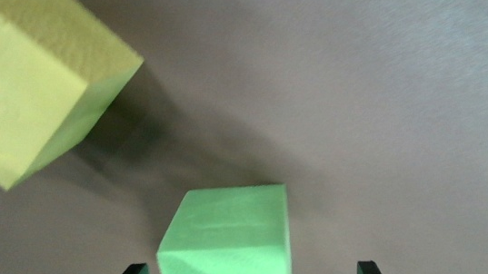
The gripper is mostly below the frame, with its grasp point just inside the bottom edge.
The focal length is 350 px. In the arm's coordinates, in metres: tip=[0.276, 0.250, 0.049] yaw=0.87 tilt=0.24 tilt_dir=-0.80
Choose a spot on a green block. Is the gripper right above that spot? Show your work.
Green block: at (227, 260)
Going straight down, the gripper lands at: (254, 266)
Offset right in the image ≈ -0.010 m
Offset up in the image ≈ 0.013 m
Image right, in the arm's axes = (cos(yaw), sin(yaw)) = (cos(0.87), sin(0.87)) = (0.645, 0.764)
Image up, in the arm's axes = (-sin(yaw), cos(yaw)) = (-0.764, 0.645)
Move = offset right × image right + offset up × image up = -0.010 × (0.645, 0.764) + 0.013 × (-0.764, 0.645) = (-0.016, 0.001) m
Target = tip + move = (0.276, 0.250) + (-0.016, 0.001) = (0.260, 0.251) m
Length of the move = √((-0.016)² + 0.001²) = 0.016 m
Lined up (within 0.02 m)? 0.016 < 0.02, so yes
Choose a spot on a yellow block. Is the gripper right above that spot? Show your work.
Yellow block: at (38, 104)
Going straight down, the gripper lands at: (254, 266)
Offset right in the image ≈ -0.077 m
Offset up in the image ≈ 0.080 m
Image right, in the arm's axes = (cos(yaw), sin(yaw)) = (cos(0.87), sin(0.87)) = (0.645, 0.764)
Image up, in the arm's axes = (-sin(yaw), cos(yaw)) = (-0.764, 0.645)
Move = offset right × image right + offset up × image up = -0.077 × (0.645, 0.764) + 0.080 × (-0.764, 0.645) = (-0.111, -0.007) m
Target = tip + move = (0.276, 0.250) + (-0.111, -0.007) = (0.165, 0.243) m
Length of the move = √((-0.111)² + (-0.007)²) = 0.111 m
Lined up (within 0.02 m)? 0.111 ≥ 0.02, so no
